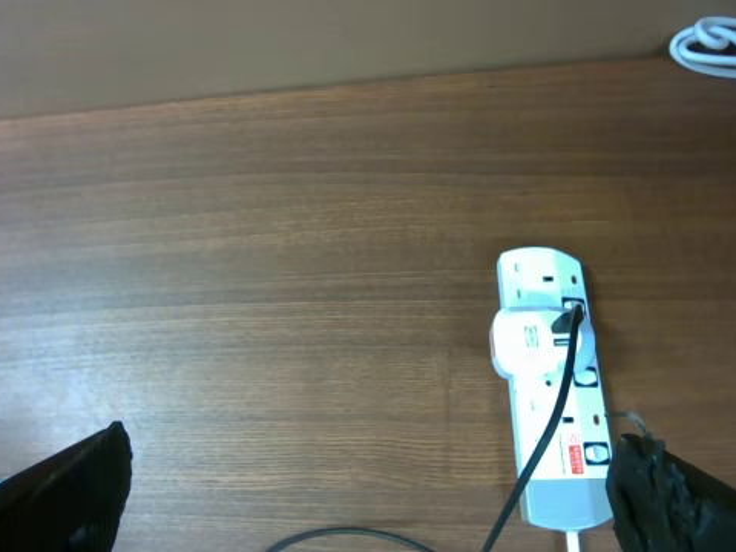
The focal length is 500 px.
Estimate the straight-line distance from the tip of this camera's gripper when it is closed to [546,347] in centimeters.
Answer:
27.4

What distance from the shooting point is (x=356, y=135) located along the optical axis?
19.25 inches

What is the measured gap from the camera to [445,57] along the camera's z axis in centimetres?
48.8

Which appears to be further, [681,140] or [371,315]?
[681,140]

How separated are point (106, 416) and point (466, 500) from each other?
298 millimetres

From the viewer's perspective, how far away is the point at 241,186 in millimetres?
481

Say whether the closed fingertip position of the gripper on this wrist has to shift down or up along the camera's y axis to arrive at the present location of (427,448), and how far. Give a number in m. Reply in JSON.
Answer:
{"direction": "down", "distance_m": 0.097}

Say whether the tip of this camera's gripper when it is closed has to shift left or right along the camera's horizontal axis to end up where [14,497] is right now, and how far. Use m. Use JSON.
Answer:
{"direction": "left", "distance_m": 0.048}

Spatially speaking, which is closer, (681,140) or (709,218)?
(709,218)

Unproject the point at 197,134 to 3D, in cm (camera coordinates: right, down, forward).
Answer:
(-17.6, -14.6, 51.0)

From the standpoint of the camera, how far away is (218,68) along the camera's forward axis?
1.606ft

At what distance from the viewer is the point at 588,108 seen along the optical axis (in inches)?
18.63

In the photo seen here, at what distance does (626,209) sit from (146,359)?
1.433 feet

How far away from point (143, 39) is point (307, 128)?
0.167 metres

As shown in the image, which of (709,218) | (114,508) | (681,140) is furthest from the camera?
(681,140)

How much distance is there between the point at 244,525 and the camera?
37.2 centimetres

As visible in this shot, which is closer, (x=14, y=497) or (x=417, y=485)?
(x=14, y=497)

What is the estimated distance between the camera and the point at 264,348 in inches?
16.55

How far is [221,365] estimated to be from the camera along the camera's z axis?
419 millimetres

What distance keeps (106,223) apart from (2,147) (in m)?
0.170

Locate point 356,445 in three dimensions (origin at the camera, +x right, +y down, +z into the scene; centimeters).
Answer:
(-0.9, 13.1, 38.5)

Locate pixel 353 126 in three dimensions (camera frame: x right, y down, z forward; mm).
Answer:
(-14, -148, 493)

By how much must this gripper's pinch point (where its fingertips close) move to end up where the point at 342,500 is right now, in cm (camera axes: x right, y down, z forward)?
(-1.9, 13.3, 27.7)

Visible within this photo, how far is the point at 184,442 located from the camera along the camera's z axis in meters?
0.399

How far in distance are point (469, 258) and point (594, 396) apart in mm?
146

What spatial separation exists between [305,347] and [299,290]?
0.051 meters

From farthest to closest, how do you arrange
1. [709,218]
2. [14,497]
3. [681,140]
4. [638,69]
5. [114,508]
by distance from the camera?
1. [638,69]
2. [681,140]
3. [709,218]
4. [114,508]
5. [14,497]
